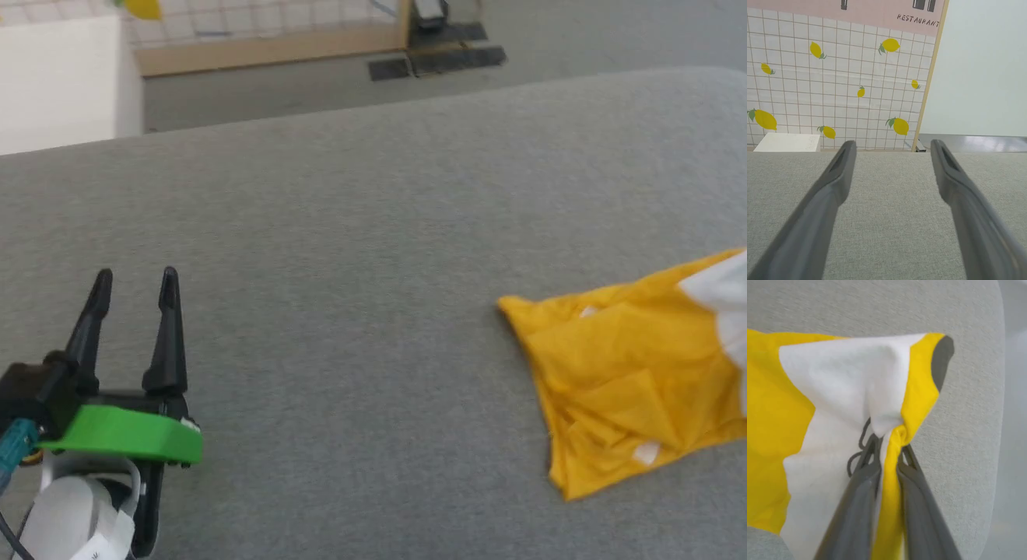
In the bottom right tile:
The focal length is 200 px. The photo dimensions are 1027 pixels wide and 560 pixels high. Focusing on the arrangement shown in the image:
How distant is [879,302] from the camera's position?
0.217 m

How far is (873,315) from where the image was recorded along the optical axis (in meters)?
0.211

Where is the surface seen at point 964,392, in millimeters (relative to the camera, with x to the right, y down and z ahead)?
(100, -35, 262)

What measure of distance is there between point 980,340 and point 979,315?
0.130 feet

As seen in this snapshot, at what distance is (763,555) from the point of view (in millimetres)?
162

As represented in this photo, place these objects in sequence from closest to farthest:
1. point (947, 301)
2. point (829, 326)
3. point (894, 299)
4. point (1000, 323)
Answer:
point (829, 326), point (894, 299), point (947, 301), point (1000, 323)

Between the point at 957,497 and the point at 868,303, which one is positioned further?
the point at 957,497

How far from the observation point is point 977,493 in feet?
0.811

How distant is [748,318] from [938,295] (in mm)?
217

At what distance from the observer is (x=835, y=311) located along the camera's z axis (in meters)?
0.196

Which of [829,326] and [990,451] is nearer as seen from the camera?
[829,326]

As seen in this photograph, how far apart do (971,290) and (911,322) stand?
0.132 metres

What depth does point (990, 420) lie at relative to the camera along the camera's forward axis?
260mm

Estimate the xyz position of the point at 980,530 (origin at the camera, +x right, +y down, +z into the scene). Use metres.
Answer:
(0.112, 0.132, 0.241)

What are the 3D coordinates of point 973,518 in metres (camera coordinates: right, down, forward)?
(0.101, 0.116, 0.238)

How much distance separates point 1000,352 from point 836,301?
9.23 inches

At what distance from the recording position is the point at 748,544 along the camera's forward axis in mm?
158

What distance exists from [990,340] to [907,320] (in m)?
0.136

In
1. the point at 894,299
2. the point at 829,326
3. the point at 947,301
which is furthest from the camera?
the point at 947,301

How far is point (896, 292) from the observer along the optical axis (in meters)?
0.228

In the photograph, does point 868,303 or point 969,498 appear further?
point 969,498

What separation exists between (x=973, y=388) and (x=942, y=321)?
0.307 ft

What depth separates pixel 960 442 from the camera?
0.255 metres
